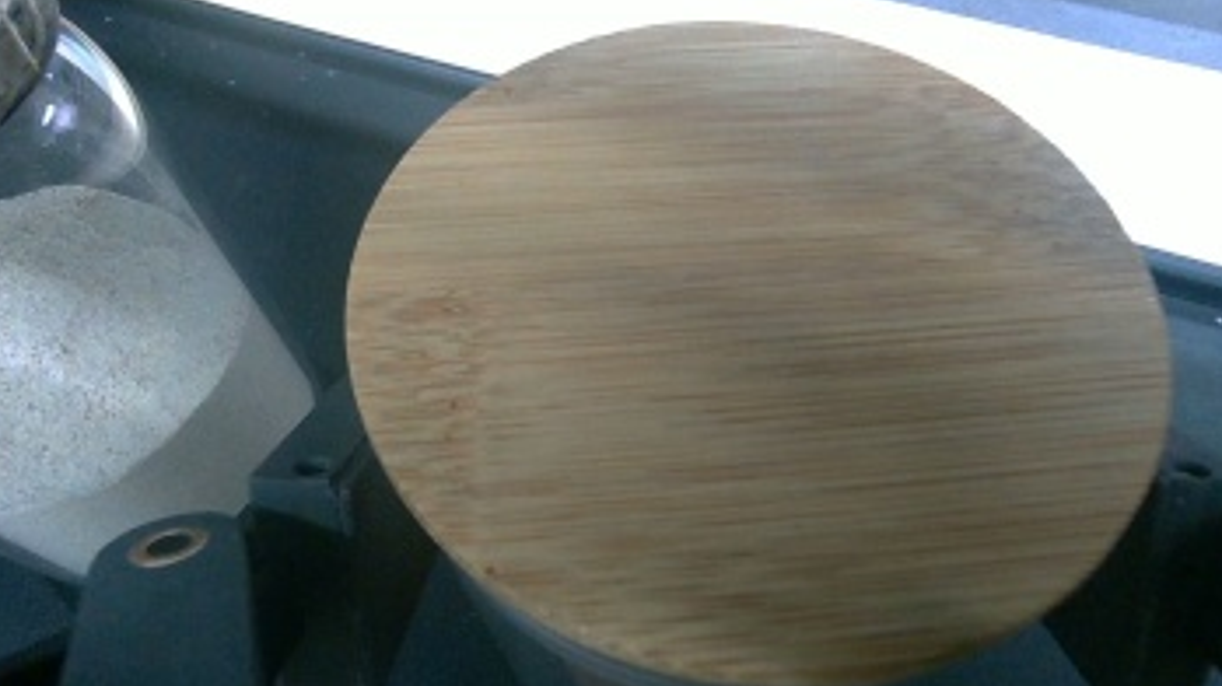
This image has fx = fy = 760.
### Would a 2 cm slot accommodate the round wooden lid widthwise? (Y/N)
N.

